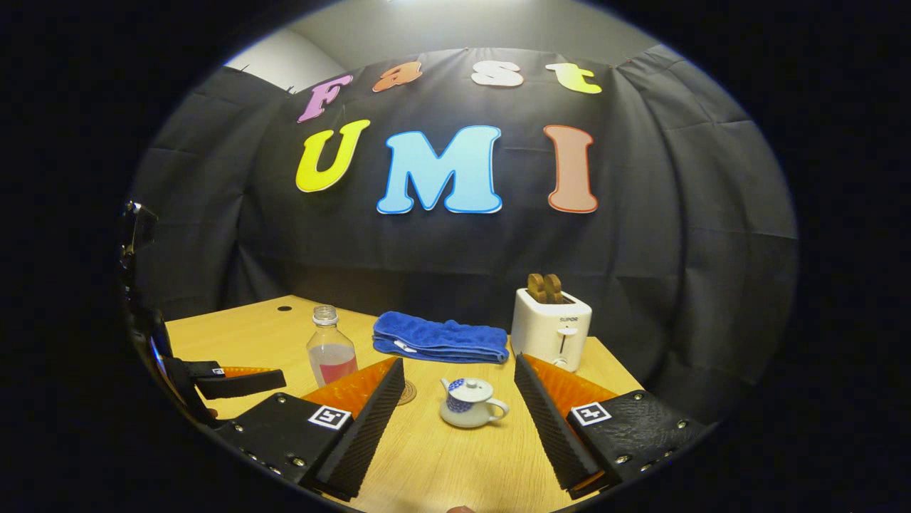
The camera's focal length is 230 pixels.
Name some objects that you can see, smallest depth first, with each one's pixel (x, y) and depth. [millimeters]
clear plastic bottle: [332, 355]; 204 mm
white and blue teapot: [468, 402]; 237 mm
white toaster: [556, 334]; 357 mm
blue towel: [396, 333]; 506 mm
blue letter M: [467, 158]; 573 mm
yellow letter U: [308, 179]; 622 mm

